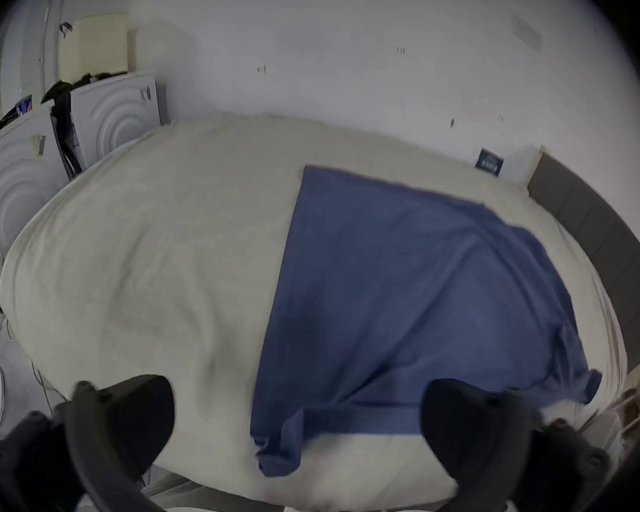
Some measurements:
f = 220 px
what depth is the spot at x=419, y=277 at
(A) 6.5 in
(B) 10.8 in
B
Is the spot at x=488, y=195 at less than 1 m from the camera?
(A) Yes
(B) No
A
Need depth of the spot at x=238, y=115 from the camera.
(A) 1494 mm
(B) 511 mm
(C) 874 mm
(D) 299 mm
C
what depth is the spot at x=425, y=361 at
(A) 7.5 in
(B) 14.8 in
A
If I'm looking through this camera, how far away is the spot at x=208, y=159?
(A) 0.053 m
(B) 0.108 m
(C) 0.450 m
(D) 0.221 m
C
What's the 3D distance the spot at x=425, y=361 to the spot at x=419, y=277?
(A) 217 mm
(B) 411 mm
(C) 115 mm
C
